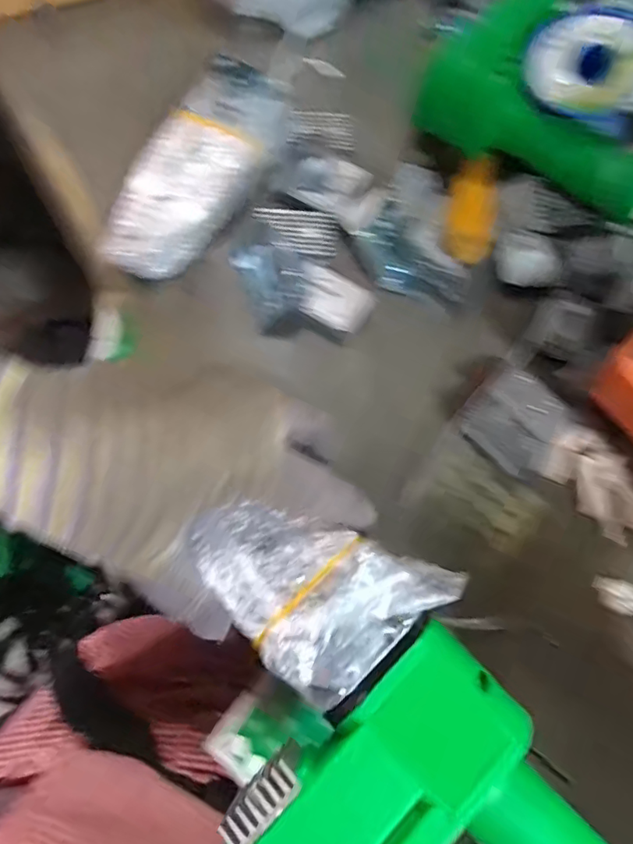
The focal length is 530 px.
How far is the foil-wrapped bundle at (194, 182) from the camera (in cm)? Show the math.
Edges: (264, 74), (126, 274)
Real size: about 15.7 cm
Size in the image = sqrt((264 - 126)^2 + (274 - 74)^2) = 243 px
Depth = focal length * real size / size in the image = 530 * 15.7 / 243 = 34.2 cm
